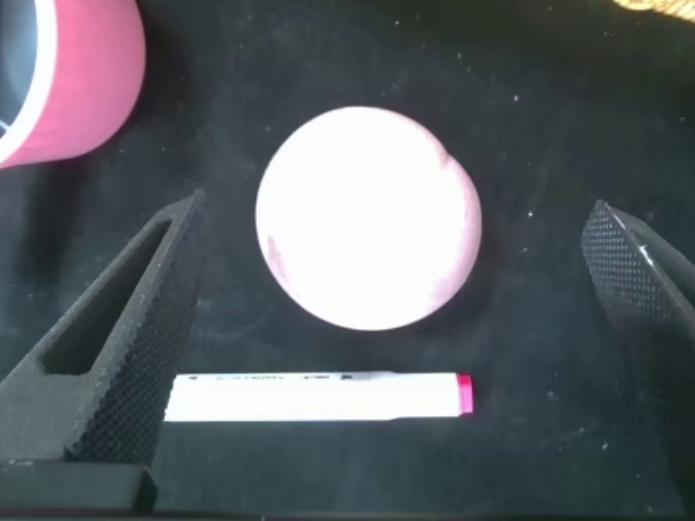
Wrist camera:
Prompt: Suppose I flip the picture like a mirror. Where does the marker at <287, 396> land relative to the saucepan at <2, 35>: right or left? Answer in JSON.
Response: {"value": "left"}

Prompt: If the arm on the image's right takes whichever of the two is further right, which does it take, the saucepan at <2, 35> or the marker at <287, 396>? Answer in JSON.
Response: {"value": "the marker"}

